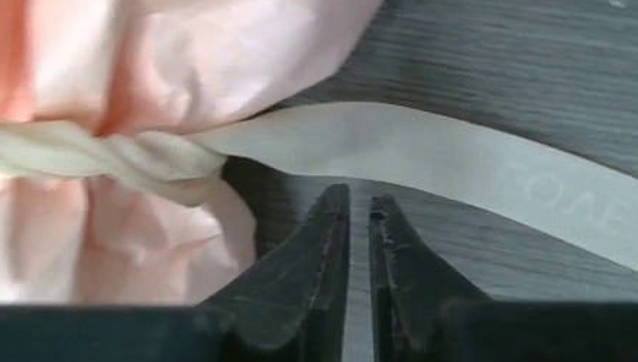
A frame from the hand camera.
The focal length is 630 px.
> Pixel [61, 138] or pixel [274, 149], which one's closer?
Pixel [61, 138]
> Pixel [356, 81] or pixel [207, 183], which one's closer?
Pixel [207, 183]
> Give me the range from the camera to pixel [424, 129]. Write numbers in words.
Seven inches
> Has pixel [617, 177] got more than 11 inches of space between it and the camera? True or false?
False
